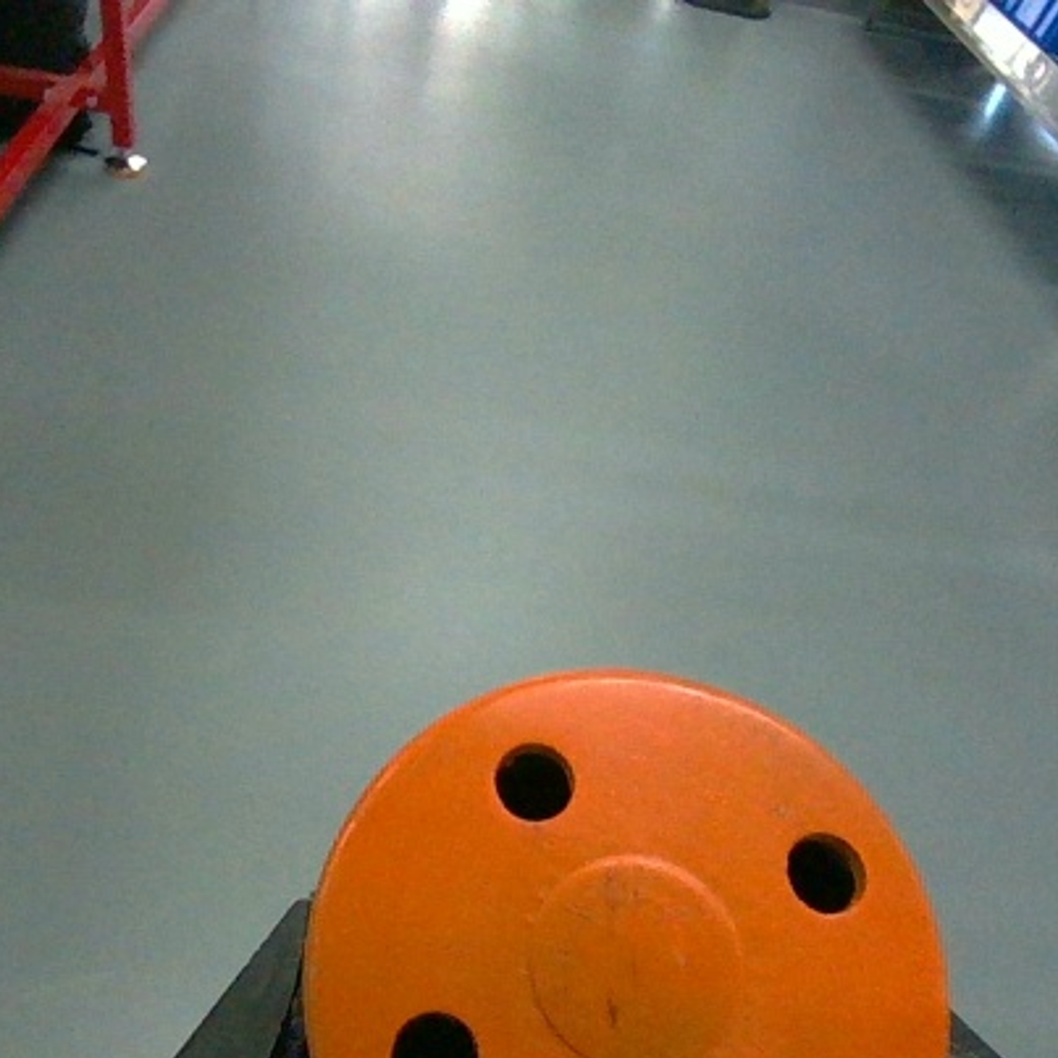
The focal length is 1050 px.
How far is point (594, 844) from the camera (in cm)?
7.3
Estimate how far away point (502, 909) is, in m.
0.072
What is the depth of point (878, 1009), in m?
0.072
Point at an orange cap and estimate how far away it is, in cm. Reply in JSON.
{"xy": [626, 972], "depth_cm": 7.0}
